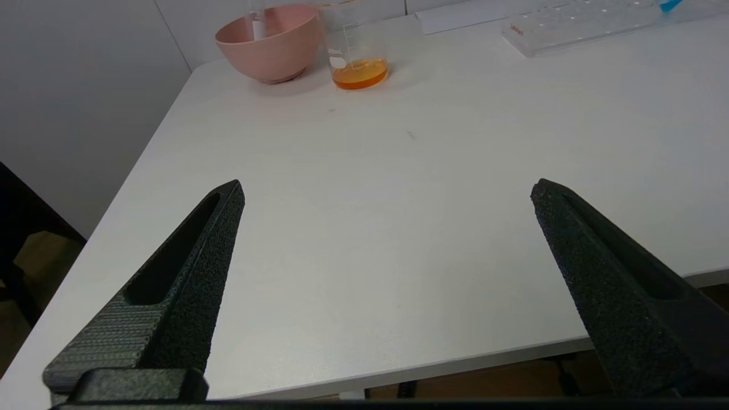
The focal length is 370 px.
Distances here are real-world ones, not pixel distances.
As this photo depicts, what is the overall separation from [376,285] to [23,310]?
1.469m

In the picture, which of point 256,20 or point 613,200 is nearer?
point 613,200

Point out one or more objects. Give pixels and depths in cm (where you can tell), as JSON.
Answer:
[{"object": "pink bowl", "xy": [273, 48], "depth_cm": 46.1}, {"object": "beaker", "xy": [353, 54]}]

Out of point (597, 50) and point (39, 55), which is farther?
point (39, 55)

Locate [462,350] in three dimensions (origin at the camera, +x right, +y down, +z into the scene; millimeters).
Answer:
(58, 86, 211)

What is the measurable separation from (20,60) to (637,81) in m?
0.915

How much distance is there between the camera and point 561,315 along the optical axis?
0.701 ft

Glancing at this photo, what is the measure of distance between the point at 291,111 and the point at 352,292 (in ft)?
0.888

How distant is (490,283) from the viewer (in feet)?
0.780

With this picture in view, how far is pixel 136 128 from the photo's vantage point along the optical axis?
2.415 ft

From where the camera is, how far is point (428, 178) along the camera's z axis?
1.041 feet

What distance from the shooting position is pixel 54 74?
2.148 feet

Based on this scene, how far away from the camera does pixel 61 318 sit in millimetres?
287

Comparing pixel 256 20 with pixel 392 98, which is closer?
pixel 392 98

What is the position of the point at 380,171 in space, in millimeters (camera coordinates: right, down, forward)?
(18, -28, 337)

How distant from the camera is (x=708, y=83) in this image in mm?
333

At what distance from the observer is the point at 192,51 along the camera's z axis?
0.647m

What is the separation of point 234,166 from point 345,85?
17.4 centimetres
